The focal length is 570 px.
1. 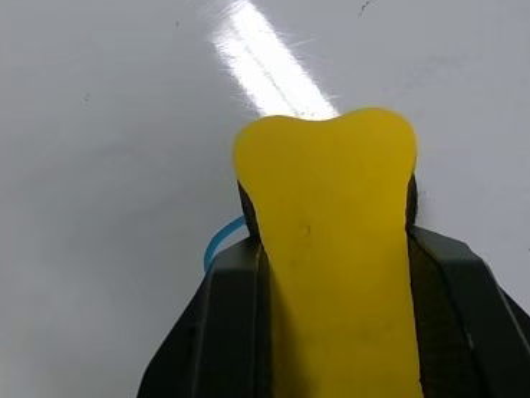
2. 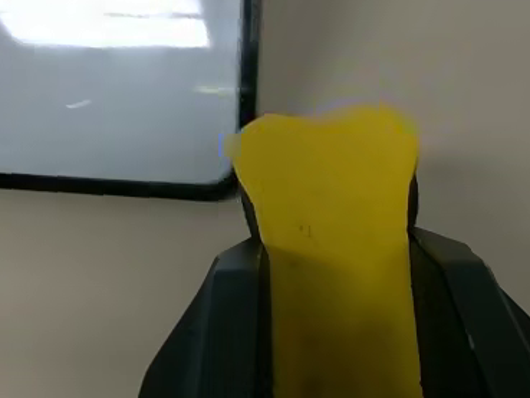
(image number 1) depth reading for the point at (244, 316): 7 centimeters
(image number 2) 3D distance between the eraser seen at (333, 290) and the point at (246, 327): 2 centimeters
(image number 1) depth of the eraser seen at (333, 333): 9 centimeters
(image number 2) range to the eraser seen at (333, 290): 9 centimeters
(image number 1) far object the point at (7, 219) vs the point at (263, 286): the point at (7, 219)
